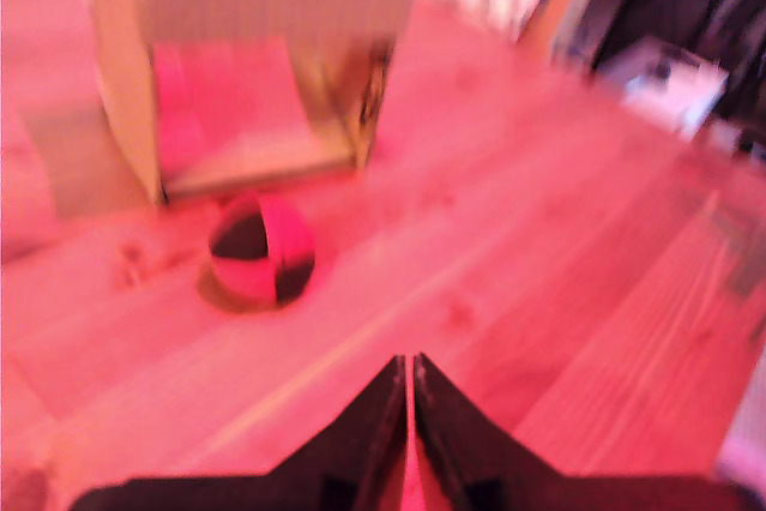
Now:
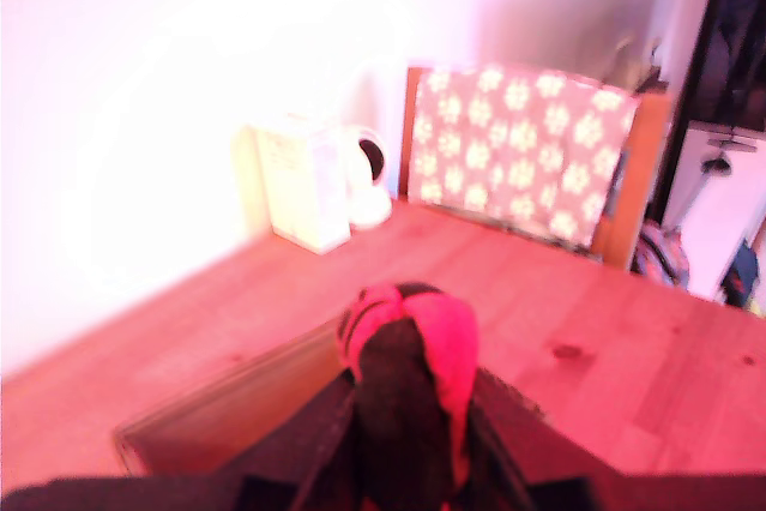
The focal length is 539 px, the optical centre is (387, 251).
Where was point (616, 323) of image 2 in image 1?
[521, 64]
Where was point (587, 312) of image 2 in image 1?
[500, 52]
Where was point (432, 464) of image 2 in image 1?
moved
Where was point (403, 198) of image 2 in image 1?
out of view
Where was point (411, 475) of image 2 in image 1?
moved
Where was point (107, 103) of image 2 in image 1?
out of view
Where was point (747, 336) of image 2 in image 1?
[621, 98]
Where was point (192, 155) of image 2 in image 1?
out of view
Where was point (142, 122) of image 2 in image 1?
out of view
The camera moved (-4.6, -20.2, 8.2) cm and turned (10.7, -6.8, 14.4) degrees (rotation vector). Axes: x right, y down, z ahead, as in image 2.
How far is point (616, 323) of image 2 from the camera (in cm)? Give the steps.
Match in image 1: (521, 64)
Lens distortion: small
Corrected for the turn = (521, 64) rotated by (-10.7, 6.8, -14.4) degrees = (544, 132)
Disparity in y = 132 - 323 = -191 px
Pixels from centre = 132 - 251 = -119 px
Depth = (focal length * move down - pixels from centre * move ahead) / disparity = (539 * (-20.2) - (-119) * 8.2) / (-191) = (-10887.8 - (-975.8)) / (-191) = -9912 / (-191) = 51.9 cm
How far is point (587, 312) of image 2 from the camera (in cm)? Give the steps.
Match in image 1: (500, 52)
Lens distortion: small
Corrected for the turn = (500, 52) rotated by (-10.7, 6.8, -14.4) degrees = (520, 127)
Disparity in y = 127 - 312 = -185 px
Pixels from centre = 127 - 251 = -124 px
Depth = (focal length * move down - pixels from centre * move ahead) / disparity = (539 * (-20.2) - (-124) * 8.2) / (-185) = (-10887.8 - (-1016.8)) / (-185) = -9871 / (-185) = 53.4 cm
